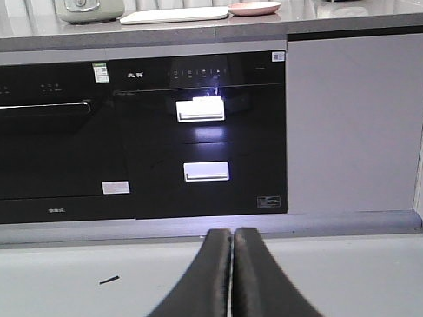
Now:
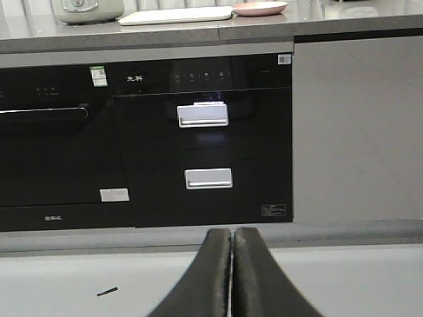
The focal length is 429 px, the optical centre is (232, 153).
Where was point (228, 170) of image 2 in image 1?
[225, 163]
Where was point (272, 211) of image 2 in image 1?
[267, 203]
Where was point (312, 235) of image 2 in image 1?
[305, 226]
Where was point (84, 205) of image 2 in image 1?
[87, 197]
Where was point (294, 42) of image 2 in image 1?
[287, 41]
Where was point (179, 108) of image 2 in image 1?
[178, 103]
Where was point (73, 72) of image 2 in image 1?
[76, 69]
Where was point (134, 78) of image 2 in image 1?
[134, 75]
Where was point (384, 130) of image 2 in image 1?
[373, 124]
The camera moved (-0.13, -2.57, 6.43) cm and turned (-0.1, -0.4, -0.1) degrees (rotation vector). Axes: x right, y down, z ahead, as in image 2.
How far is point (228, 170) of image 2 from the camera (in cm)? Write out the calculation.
In image 1: (225, 163)
Lens distortion: small
Without the rotation = (225, 163) rotated by (0.1, 0.4, 0.1) degrees = (228, 162)
Disparity in y = 162 - 170 = -8 px, too small to triangulate
Estimated depth ≈ 149.8 cm
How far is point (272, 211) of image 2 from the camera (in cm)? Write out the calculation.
In image 1: (267, 203)
Lens distortion: small
Without the rotation = (267, 203) rotated by (0.1, 0.4, 0.1) degrees = (270, 202)
Disparity in y = 202 - 211 = -9 px, too small to triangulate
Estimated depth ≈ 156.7 cm
